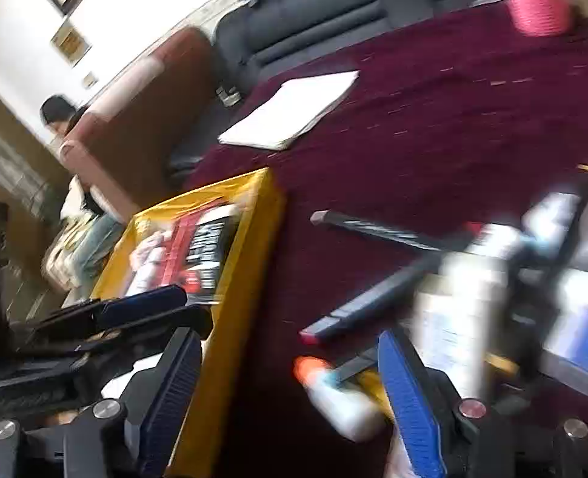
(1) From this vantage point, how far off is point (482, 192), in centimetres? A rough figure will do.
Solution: Around 28 centimetres.
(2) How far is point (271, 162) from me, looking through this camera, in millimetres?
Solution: It's 504 millimetres away.
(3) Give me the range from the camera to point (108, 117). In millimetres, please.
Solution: 1255 millimetres, roughly.
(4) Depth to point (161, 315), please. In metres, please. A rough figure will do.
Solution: Roughly 0.16 metres.
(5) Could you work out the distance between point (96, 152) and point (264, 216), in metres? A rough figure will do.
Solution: The distance is about 1.13 metres.
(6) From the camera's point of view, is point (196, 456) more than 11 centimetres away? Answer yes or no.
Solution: Yes.
